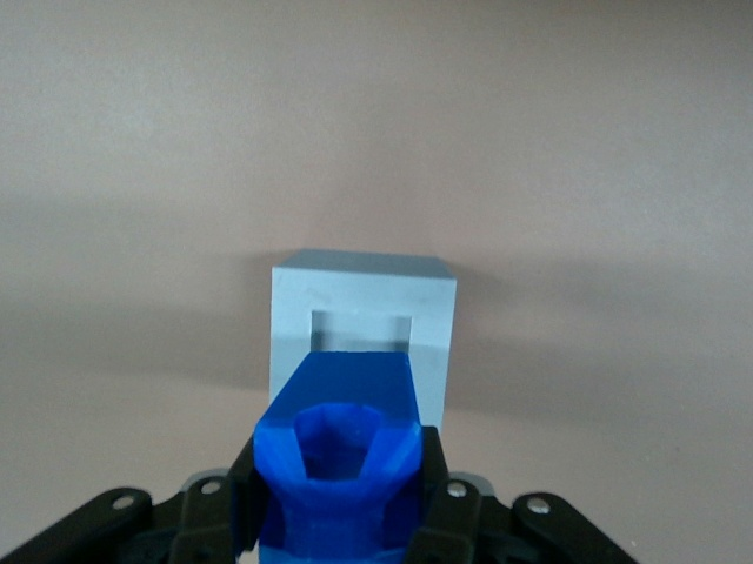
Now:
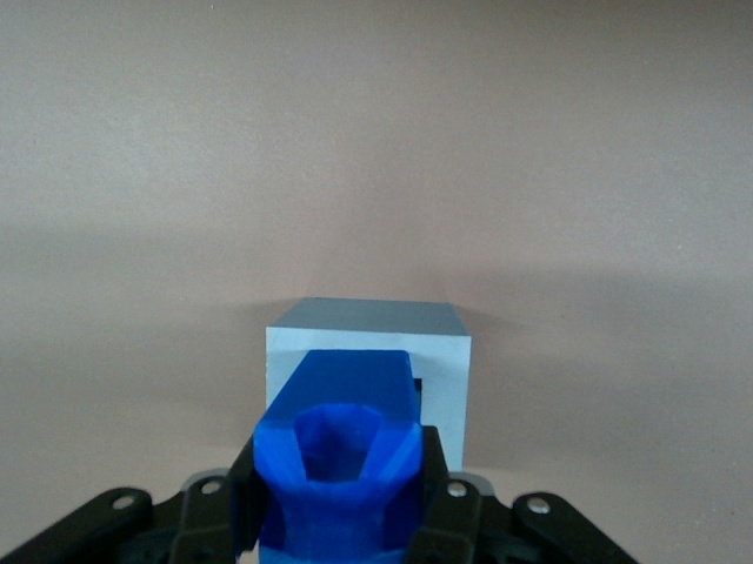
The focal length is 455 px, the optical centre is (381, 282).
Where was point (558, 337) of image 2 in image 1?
[534, 291]
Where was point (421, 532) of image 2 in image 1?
on the gripper
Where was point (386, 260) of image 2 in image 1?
[379, 215]
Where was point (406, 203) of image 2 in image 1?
[399, 163]
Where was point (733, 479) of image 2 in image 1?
[680, 421]
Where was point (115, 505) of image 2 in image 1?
on the gripper
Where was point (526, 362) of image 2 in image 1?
[504, 313]
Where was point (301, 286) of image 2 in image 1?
[299, 237]
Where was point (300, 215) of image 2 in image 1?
[299, 171]
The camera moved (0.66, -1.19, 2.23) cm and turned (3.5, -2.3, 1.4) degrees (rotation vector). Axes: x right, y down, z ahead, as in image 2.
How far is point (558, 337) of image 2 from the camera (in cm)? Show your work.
Match in image 1: (534, 291)
Lens distortion: small
With the camera's turn undone = (534, 291) rotated by (-3.5, 2.3, -1.4) degrees = (556, 315)
Disparity in y = 315 − 337 = -22 px
Pixels from centre = 315 − 282 = 33 px
Depth = (focal length × move down − pixels from centre × move ahead) ÷ disparity = (455 × (-1.19) − 33 × 2.23) ÷ (-22) = (-541.45 − 73.59) ÷ (-22) = -615.04 ÷ (-22) = 28.0 cm
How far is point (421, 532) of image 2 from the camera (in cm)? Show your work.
Match in image 1: it moves with the camera, so can't triangulate
Depth ≈ 8.4 cm
